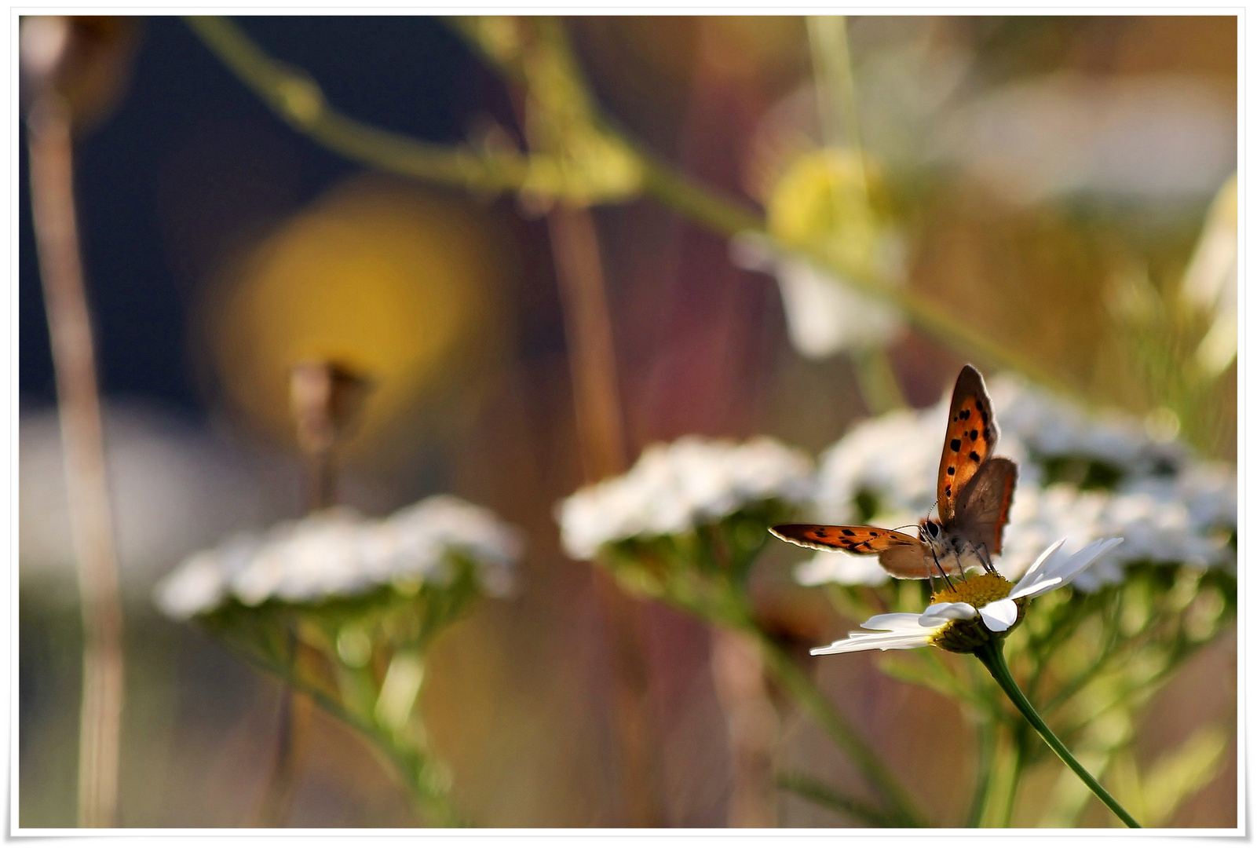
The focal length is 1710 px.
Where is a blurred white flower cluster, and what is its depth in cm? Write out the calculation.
Pixel: (1041, 506)
Edge pixels: (819, 479), (1233, 498)
Size in the image = √((1233 - 819)² + (498 - 479)²) = 414 px
Physical size ≈ 5.0 cm
Depth = focal length · physical size / size in the image = 1710 · 5.0 / 414 = 20.7 cm
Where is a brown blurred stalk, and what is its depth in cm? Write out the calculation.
Pixel: (78, 458)
Edge pixels: (48, 91), (113, 824)
Size in the image = √((113 - 48)² + (824 - 91)²) = 736 px
Physical size ≈ 9.5 cm
Depth = focal length · physical size / size in the image = 1710 · 9.5 / 736 = 22.1 cm
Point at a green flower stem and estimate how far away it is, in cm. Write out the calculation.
Pixel: (376, 734)
Edge pixels: (220, 636), (464, 820)
Size in the image = √((464 - 220)² + (820 - 636)²) = 306 px
Physical size ≈ 3.9 cm
Depth = focal length · physical size / size in the image = 1710 · 3.9 / 306 = 21.8 cm
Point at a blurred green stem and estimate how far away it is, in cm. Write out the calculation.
Pixel: (532, 167)
Edge pixels: (192, 29), (1066, 387)
Size in the image = √((1066 - 192)² + (387 - 29)²) = 944 px
Physical size ≈ 12.2 cm
Depth = focal length · physical size / size in the image = 1710 · 12.2 / 944 = 22.1 cm
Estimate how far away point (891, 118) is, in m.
0.28
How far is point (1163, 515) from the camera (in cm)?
19.0
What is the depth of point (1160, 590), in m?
0.19
